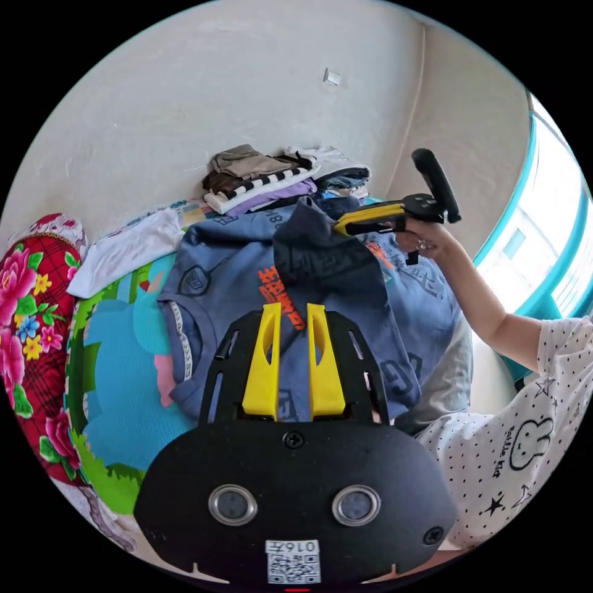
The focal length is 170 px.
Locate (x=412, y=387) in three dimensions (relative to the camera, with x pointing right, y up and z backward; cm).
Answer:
(17.8, -13.2, -21.8)

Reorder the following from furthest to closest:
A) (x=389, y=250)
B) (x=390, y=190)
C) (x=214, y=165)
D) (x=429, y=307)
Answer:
(x=390, y=190), (x=214, y=165), (x=389, y=250), (x=429, y=307)

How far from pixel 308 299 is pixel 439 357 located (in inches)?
11.44

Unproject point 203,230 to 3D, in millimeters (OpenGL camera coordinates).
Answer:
(-238, 182, -375)

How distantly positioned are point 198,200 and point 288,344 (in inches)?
30.72

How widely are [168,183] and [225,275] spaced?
61.9 cm

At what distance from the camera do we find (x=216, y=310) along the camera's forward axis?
0.961 ft

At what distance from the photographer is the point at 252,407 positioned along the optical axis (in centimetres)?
6.0

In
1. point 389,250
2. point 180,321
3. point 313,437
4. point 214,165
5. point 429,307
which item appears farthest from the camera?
point 214,165

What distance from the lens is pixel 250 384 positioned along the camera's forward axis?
0.226 ft

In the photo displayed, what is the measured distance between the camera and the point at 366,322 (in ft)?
0.959

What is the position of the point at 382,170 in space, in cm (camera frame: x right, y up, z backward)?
(74.2, 116.8, -116.6)

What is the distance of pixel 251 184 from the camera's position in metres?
0.486

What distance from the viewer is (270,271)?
0.369 meters

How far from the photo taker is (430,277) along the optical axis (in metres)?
0.405

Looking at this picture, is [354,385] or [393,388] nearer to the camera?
[354,385]

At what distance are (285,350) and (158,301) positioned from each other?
27.1cm

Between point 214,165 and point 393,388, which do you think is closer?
point 393,388

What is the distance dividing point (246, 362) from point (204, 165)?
2.846 ft

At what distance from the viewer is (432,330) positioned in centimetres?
30.3

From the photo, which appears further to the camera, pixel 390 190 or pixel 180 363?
pixel 390 190

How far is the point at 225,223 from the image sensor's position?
1.286 feet

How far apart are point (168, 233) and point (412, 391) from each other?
0.682m
